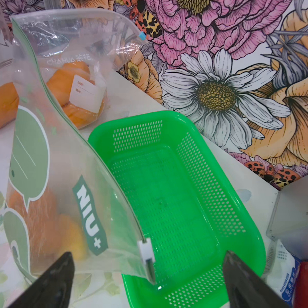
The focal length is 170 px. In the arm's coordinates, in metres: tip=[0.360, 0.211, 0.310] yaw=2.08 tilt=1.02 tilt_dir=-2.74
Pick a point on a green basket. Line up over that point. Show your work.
Green basket: pixel (173, 198)
Going straight down, the gripper lands at: (143, 261)
Offset right in the image ≈ 0.114 m
Offset up in the image ≈ 0.140 m
Image right, in the arm's axes = (cos(yaw), sin(yaw)) = (cos(2.08), sin(2.08)) = (-0.487, 0.873)
Image up, in the arm's axes = (-sin(yaw), cos(yaw)) = (-0.873, -0.487)
Move = offset right × image right + offset up × image up = 0.114 × (-0.487, 0.873) + 0.140 × (-0.873, -0.487) = (-0.178, 0.031) m
New position = tip + move = (0.360, 0.211) + (-0.178, 0.031) = (0.182, 0.242) m
Distance to move = √((-0.178)² + 0.031²) = 0.181 m
Lined up before the move (within 0.02 m)? 0.181 ≥ 0.02, so no
